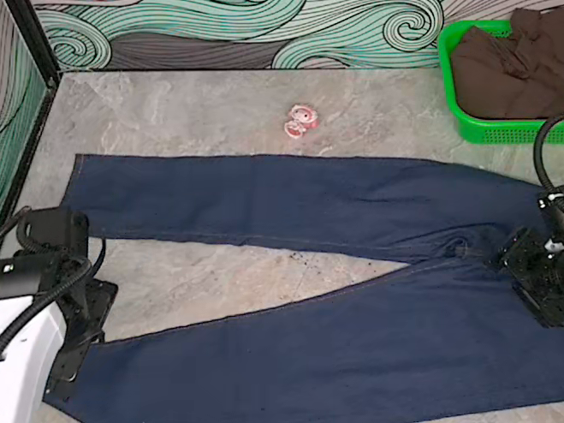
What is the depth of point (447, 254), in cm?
96.8
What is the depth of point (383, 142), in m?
1.141
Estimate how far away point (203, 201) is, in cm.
104.1
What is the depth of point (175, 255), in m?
0.990
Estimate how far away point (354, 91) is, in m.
1.228
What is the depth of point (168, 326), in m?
0.906
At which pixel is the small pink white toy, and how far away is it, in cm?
(302, 117), 113.1 cm
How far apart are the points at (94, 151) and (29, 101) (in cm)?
20.6
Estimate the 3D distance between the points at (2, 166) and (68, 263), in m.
0.626
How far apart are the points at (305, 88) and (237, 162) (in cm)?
21.7
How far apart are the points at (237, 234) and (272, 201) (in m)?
0.082
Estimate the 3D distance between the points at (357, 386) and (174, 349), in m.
0.266
